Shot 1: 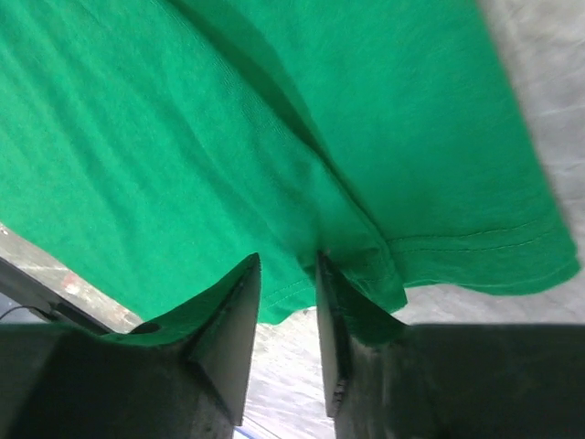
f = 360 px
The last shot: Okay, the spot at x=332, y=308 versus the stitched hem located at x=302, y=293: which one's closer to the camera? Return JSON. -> {"estimate": "spot at x=332, y=308"}
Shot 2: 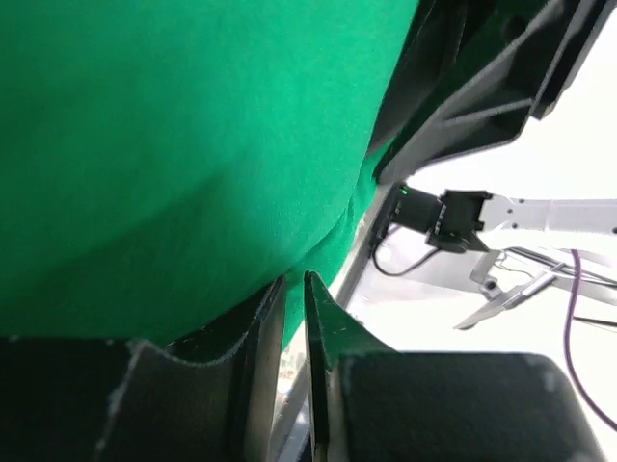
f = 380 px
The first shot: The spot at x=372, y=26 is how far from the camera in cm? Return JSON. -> {"estimate_cm": 8.9}
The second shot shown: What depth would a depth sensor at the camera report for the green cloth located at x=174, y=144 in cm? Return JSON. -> {"estimate_cm": 10.0}
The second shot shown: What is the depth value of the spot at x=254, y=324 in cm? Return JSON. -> {"estimate_cm": 9.1}
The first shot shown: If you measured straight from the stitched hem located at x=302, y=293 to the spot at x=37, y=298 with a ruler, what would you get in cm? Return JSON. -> {"estimate_cm": 35.3}
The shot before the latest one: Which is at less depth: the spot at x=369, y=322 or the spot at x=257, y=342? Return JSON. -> {"estimate": "spot at x=369, y=322"}
